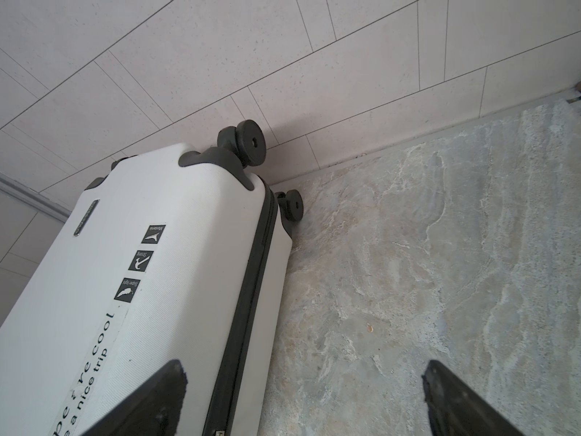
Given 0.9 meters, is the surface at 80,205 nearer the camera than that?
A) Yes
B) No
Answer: A)
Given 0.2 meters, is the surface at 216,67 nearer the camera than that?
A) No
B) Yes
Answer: A)
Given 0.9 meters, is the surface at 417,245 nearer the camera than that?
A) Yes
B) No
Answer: A)
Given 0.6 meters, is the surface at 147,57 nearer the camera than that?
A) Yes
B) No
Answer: A)
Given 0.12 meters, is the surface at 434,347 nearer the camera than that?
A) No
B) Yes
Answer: A)
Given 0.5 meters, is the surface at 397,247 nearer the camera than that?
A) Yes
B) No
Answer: A)
